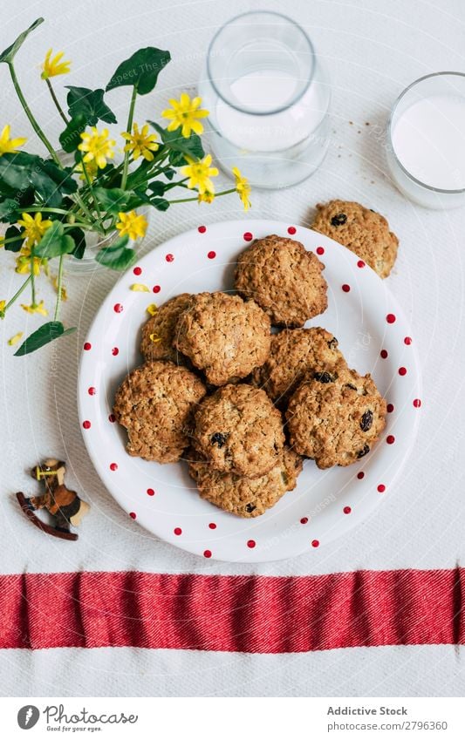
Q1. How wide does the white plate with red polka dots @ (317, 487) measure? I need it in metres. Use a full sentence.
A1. The white plate with red polka dots @ (317, 487) is roughly 0.251 m across.

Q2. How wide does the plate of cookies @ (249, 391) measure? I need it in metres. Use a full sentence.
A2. The breadth of the plate of cookies @ (249, 391) is about 0.258 m.

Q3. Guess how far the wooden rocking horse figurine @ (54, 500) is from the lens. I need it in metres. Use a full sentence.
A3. From the lens, the wooden rocking horse figurine @ (54, 500) is about 0.879 m away.

